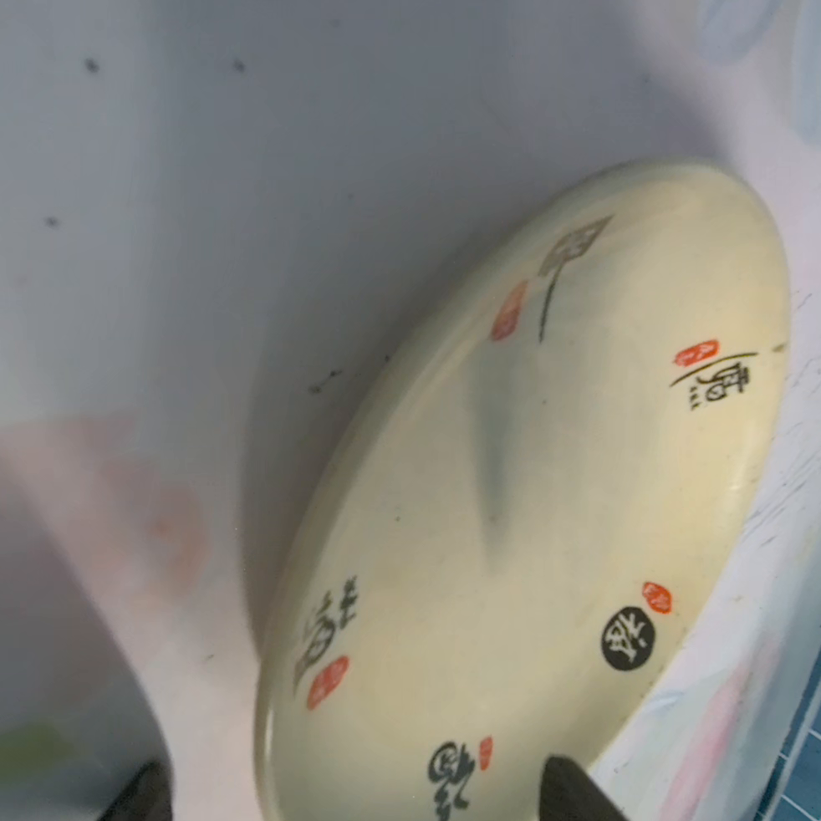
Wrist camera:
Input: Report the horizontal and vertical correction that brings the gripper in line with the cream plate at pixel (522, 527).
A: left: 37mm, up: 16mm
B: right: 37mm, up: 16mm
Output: B: right: 37mm, up: 16mm
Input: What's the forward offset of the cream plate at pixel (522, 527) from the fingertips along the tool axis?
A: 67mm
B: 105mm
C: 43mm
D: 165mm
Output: C: 43mm
